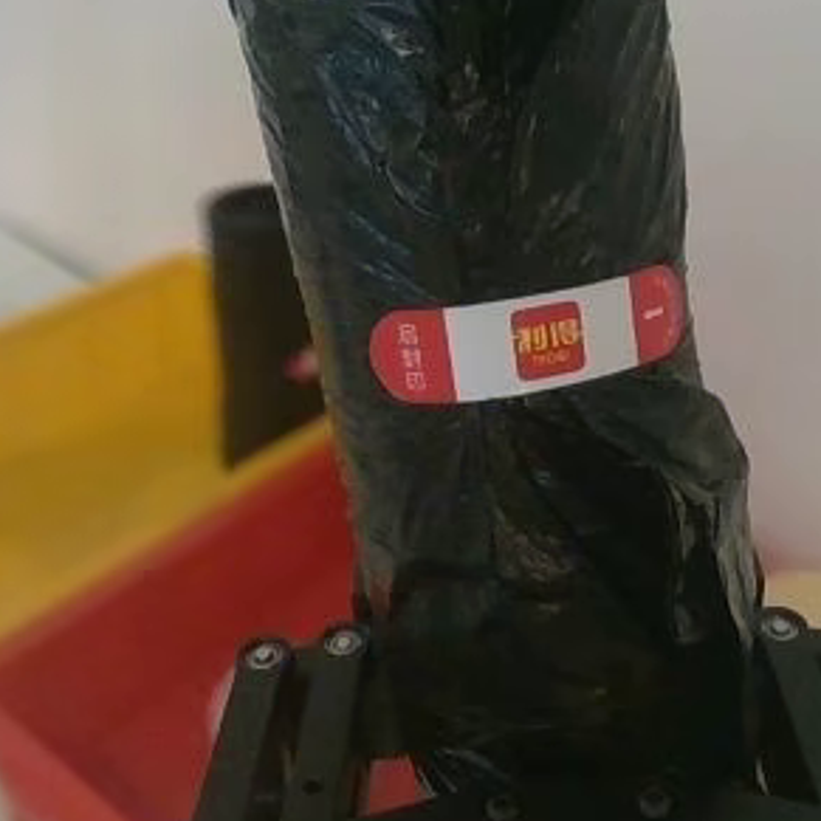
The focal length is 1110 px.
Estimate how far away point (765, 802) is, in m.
0.12
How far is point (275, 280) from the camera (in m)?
0.45
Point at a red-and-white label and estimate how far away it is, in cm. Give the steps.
Pixel: (531, 337)
Edge pixels: (374, 368), (688, 313)
Size in the image = √((688 - 374)² + (368 - 313)²) = 319 px
Physical size ≈ 3.5 cm
Distance from the camera = focal length × physical size / size in the image = 1110 × 3.5 / 319 = 12.2 cm
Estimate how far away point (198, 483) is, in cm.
54.0
